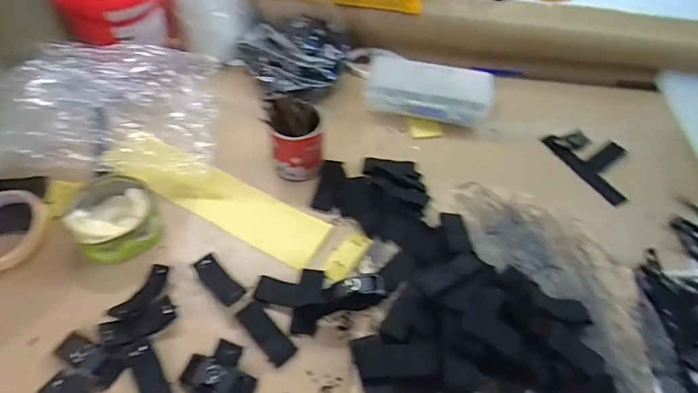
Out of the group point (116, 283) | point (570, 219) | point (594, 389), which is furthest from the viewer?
point (570, 219)

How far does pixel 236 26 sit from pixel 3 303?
0.43 metres

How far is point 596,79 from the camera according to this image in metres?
0.74

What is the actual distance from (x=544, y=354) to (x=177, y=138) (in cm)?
46.8

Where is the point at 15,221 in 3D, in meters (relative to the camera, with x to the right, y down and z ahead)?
(-0.368, 0.027, 0.486)

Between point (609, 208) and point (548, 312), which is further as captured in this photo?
point (609, 208)

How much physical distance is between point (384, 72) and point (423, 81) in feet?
0.18

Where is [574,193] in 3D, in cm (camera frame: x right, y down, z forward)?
(27.0, -0.4, 52.9)

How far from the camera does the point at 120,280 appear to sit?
441 millimetres

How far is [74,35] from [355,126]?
397mm

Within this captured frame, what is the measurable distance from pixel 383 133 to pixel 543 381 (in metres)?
0.35

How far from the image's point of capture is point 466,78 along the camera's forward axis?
605 mm

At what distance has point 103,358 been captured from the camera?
0.38 m

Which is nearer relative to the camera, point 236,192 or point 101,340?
point 101,340

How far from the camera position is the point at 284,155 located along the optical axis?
1.647 feet

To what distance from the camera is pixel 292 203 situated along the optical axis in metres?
0.52

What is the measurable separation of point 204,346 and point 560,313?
32.0cm

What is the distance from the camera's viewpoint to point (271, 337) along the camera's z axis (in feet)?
1.32

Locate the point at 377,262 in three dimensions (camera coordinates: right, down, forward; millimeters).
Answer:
(29, 67, 450)

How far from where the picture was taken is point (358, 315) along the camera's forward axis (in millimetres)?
414

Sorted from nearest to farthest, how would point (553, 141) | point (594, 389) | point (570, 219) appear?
point (594, 389), point (570, 219), point (553, 141)

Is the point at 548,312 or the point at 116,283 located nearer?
the point at 548,312

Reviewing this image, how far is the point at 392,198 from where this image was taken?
481 millimetres
